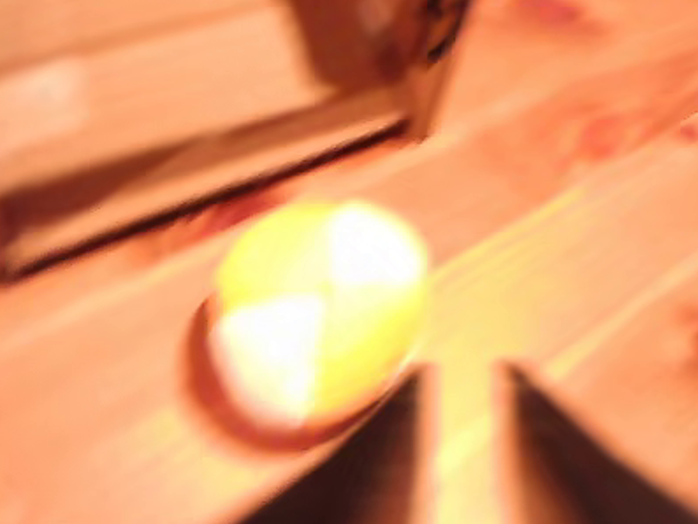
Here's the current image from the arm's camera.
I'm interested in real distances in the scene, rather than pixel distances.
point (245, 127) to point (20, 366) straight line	10 centimeters.
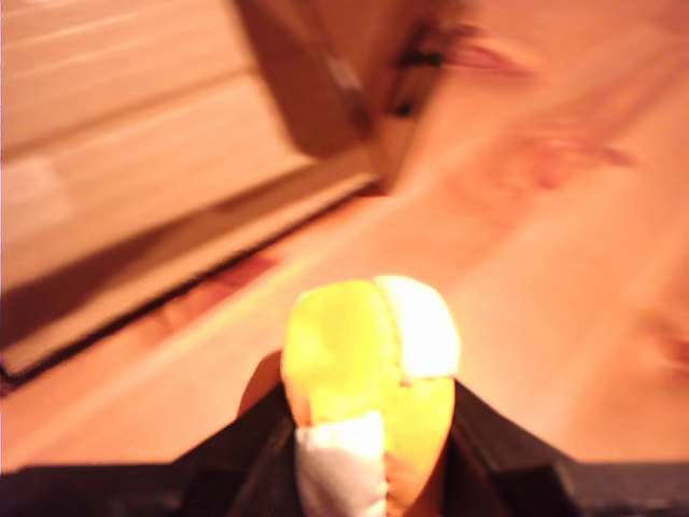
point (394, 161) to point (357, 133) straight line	2 centimeters.
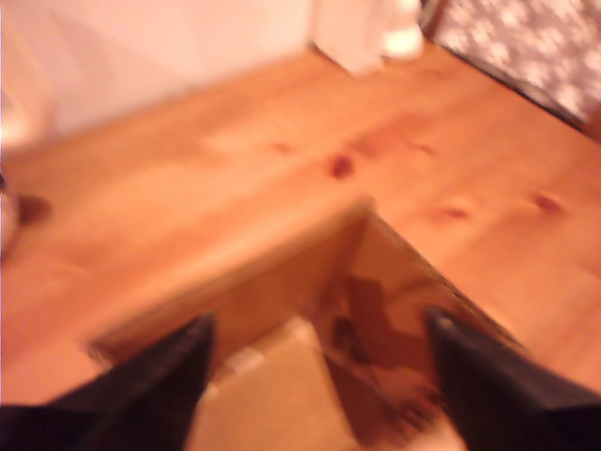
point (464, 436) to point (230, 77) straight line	55 centimeters.
